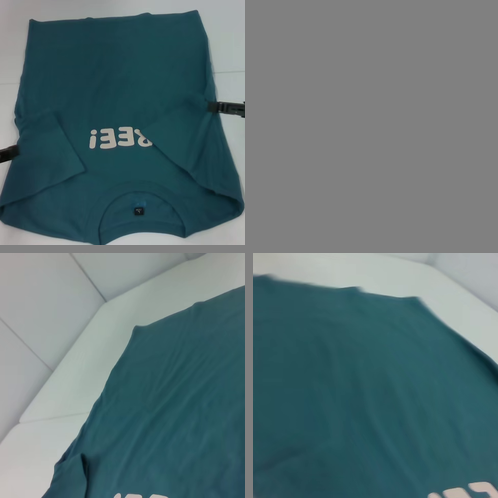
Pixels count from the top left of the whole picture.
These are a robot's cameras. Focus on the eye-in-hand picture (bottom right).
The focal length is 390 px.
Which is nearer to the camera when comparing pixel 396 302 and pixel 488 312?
pixel 396 302

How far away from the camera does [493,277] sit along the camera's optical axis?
3.480 feet

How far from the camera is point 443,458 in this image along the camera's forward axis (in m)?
0.428

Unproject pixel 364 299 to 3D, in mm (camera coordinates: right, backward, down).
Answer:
(-20, -735, -141)

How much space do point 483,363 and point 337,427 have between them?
374 mm

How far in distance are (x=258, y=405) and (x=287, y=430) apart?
1.60 inches

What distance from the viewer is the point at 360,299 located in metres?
0.726

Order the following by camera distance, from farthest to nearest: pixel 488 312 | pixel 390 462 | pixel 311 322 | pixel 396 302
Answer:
1. pixel 488 312
2. pixel 396 302
3. pixel 311 322
4. pixel 390 462

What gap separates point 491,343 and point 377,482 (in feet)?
1.787

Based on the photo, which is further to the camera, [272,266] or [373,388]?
[272,266]

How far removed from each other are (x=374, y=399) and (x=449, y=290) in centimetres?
65.1

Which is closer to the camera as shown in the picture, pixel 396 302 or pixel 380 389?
pixel 380 389

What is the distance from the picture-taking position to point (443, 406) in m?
0.520

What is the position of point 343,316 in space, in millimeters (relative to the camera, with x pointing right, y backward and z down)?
(-51, -629, -94)

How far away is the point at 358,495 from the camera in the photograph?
13.03 inches

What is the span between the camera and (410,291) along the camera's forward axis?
2.953ft

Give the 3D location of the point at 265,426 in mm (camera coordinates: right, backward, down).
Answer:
(-99, -351, 47)

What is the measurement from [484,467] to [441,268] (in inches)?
33.39

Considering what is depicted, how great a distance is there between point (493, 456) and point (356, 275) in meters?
0.509

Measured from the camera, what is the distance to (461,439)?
1.554ft

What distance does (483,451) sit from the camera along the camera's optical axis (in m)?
0.471

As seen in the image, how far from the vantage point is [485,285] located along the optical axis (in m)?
1.080

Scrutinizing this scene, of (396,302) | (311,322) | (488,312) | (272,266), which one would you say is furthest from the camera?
(488,312)
